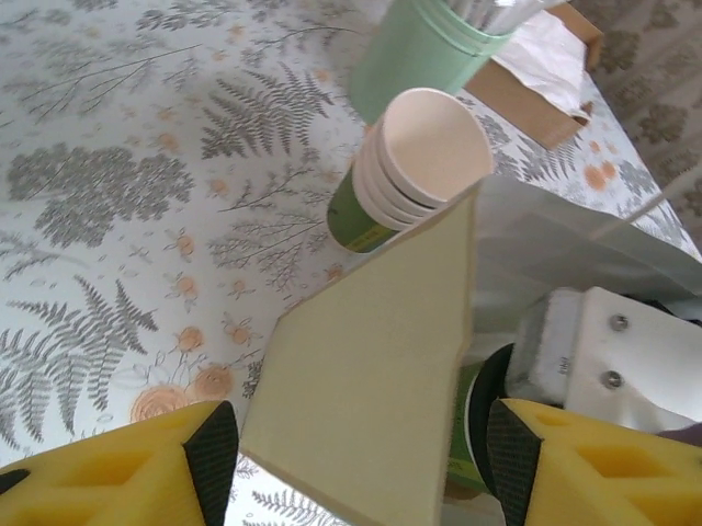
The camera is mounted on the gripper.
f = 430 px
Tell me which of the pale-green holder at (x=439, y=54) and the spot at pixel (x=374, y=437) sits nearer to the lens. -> The spot at pixel (x=374, y=437) is closest.
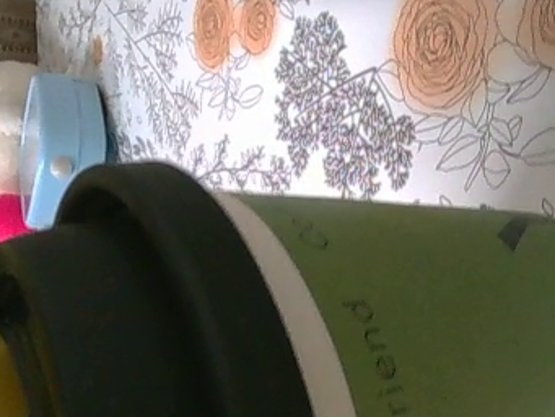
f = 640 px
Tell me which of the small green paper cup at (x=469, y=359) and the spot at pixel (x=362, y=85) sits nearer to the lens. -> The small green paper cup at (x=469, y=359) is closest.
